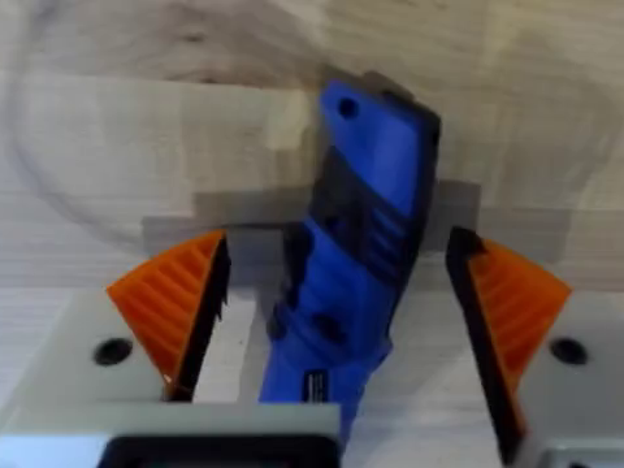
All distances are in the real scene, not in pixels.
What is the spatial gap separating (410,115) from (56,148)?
0.133 metres

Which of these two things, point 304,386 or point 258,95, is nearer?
point 258,95

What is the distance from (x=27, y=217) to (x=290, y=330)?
11.6 cm

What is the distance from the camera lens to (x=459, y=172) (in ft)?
0.657

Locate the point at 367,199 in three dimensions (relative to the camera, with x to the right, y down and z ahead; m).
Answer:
(0.019, -0.012, 0.163)

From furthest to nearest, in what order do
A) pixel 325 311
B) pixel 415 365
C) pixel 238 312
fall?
pixel 415 365, pixel 238 312, pixel 325 311

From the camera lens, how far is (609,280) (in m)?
0.235

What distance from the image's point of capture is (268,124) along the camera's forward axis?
0.606ft

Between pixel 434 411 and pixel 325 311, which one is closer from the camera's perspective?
pixel 325 311

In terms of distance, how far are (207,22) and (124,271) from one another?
0.110m

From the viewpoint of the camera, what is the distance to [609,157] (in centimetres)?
20.2

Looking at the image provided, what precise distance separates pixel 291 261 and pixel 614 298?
17.3cm

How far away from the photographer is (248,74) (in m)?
0.175

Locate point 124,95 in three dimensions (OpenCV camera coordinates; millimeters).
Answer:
(-69, -51, 176)

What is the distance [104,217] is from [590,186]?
211mm

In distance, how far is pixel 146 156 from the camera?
0.187 meters

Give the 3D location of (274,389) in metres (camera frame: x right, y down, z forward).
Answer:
(-0.016, 0.066, 0.204)

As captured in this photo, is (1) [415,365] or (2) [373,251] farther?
(1) [415,365]

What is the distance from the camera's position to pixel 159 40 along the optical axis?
168mm

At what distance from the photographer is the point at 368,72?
0.178m

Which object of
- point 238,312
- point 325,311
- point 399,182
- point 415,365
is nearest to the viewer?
point 399,182

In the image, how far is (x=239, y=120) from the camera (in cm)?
18.3

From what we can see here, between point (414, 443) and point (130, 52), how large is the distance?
0.254 m
